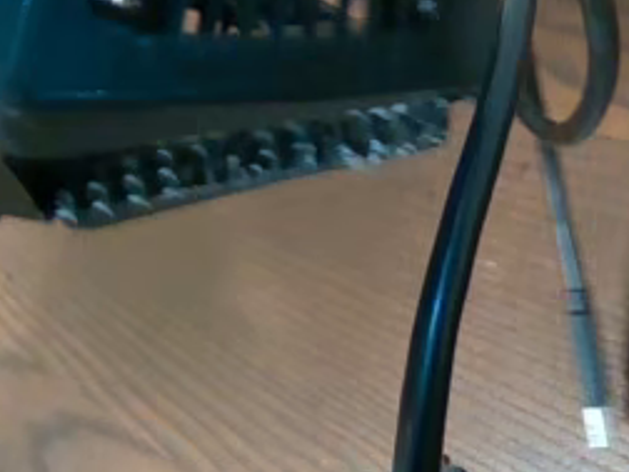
Straight-line distance, pixel (76, 146) to pixel (203, 445)? Give it in meters. Answer: A straight line from pixel (76, 146) to pixel (203, 445) would be 0.256 m long.
Would pixel (540, 458) be farther from the viewpoint than pixel (463, 21)? Answer: yes
depth from camera for pixel (335, 298)
Give it in meters. Answer: The distance between the lens and pixel (335, 298) is 0.319 m.
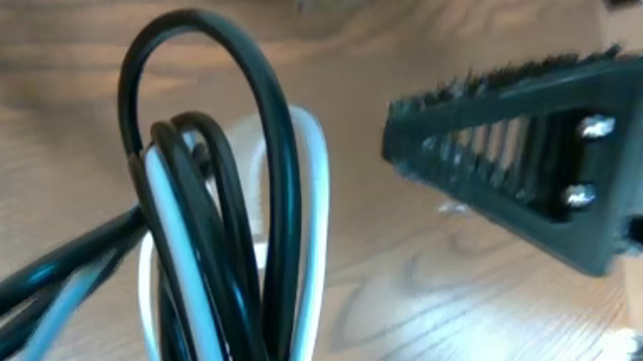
Straight-line distance, pixel (439, 57) to pixel (72, 40)? Give it in meters. Answer: A straight line from pixel (439, 57) to pixel (72, 40) would be 0.344 m long.
Would pixel (72, 40) be farther from the viewpoint than pixel (523, 40)? Answer: no
depth from camera for pixel (228, 284)
Give it in meters. Answer: The distance between the lens and pixel (228, 284) is 0.073 m.
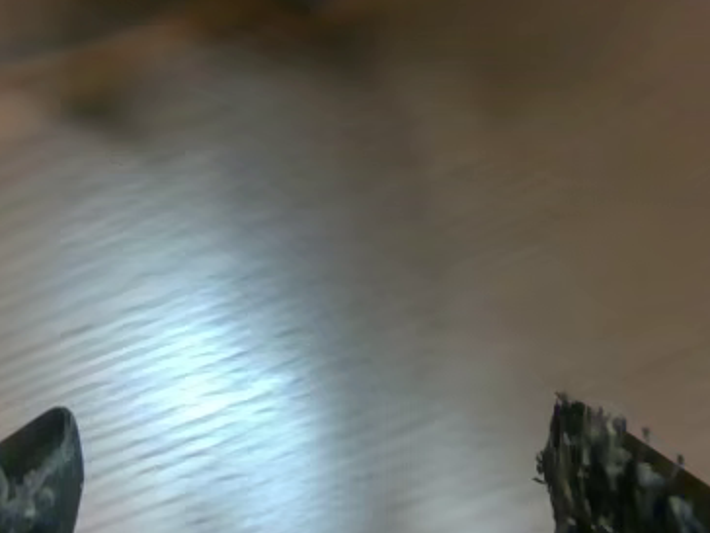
Straight-line distance, pixel (484, 235) to pixel (506, 67)? Give it in meters. Answer: A straight line from pixel (484, 235) to pixel (506, 67) would be 0.041 m long.
Would pixel (484, 235) be farther from the viewpoint than pixel (51, 59)? Answer: yes
depth from camera for pixel (506, 67)
Give it in meters. Answer: The distance between the lens and pixel (506, 67) is 0.147 m.
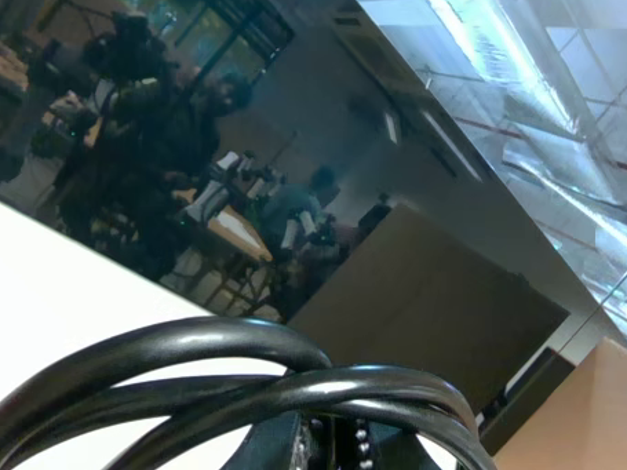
Straight-line distance, pixel (288, 441) to pixel (360, 148)? Give it in meters. Answer: A straight line from pixel (288, 441) to pixel (360, 148) would be 1.555 m long.
Would pixel (288, 441) be farther from the viewpoint than pixel (482, 94)? Answer: no
depth from camera for pixel (360, 148)
Give it in meters. Answer: The distance between the lens and pixel (360, 148) is 1.574 m.
